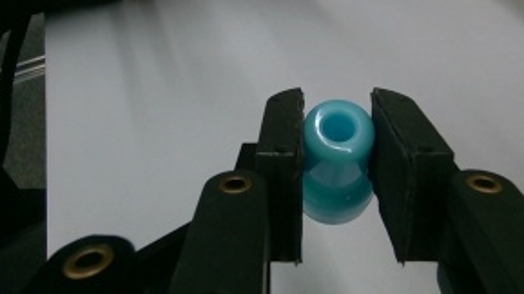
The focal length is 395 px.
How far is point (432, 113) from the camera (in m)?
0.213
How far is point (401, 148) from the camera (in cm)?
7.8
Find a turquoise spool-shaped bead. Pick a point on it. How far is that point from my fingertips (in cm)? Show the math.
Where the fingertips would meet: pixel (334, 121), depth ≈ 11.2 cm
Turquoise spool-shaped bead: pixel (338, 153), depth ≈ 9.2 cm
Forward = object depth − fingertip depth = 9.2 − 11.2 = -2.0 cm
Right of the fingertips ≈ -0.1 cm
Down from the fingertips ≈ 0.6 cm
Total distance = √(forward² + right² + down²) = √((-2.0)² + (-0.1)² + 0.6²) = 2.1 cm
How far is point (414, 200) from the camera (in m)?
0.075
